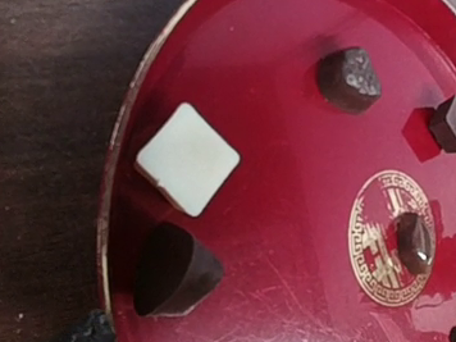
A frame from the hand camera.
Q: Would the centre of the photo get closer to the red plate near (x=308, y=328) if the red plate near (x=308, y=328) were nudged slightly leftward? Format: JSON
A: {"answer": "yes"}
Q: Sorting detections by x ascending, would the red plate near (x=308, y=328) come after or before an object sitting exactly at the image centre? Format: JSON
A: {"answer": "after"}
